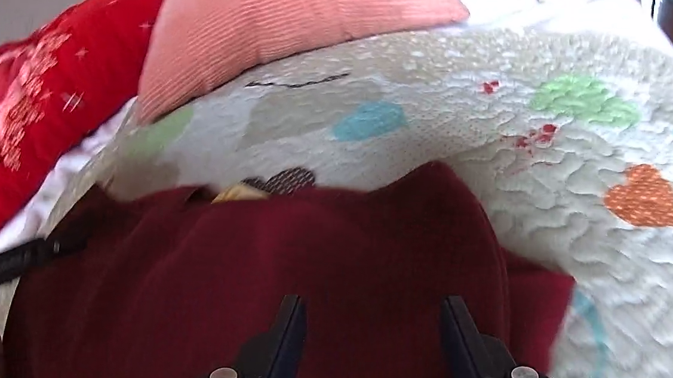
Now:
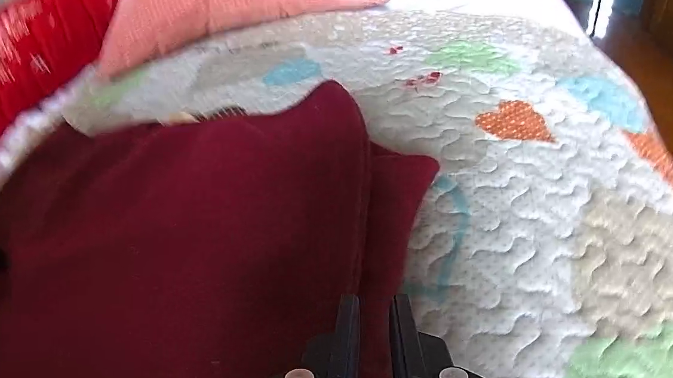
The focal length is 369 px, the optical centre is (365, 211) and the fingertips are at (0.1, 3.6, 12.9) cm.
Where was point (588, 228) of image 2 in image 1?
out of view
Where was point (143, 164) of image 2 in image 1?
[198, 262]
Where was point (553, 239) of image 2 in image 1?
out of view
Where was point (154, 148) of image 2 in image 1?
[209, 237]
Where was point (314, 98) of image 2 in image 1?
[420, 183]
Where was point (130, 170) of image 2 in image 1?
[181, 271]
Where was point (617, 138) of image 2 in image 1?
out of view
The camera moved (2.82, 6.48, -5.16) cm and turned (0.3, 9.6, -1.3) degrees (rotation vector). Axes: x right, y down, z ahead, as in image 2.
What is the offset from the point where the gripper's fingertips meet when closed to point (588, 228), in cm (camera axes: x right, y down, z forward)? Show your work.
Match in image 1: out of view, so can't triangulate
Depth ~ 19.1 cm
Right of the camera ~ 13.3 cm
Down from the camera ~ 1.0 cm
Offset = (right, down, depth) - fingertips = (13.3, 1.0, 19.1) - (0.1, 3.6, 12.9) = (13.2, -2.6, 6.2) cm
If I closed now, would that point be between the fingertips? no
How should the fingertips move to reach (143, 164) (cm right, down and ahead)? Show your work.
Match in image 1: (198, 262)
Lens distortion: too large to triangulate
Depth ~ 23.1 cm
Right of the camera ~ -16.1 cm
Down from the camera ~ -3.4 cm
Offset = (right, down, depth) - fingertips = (-16.1, -3.4, 23.1) - (0.1, 3.6, 12.9) = (-16.2, -7.0, 10.2) cm
If I closed now, would that point be between the fingertips? no
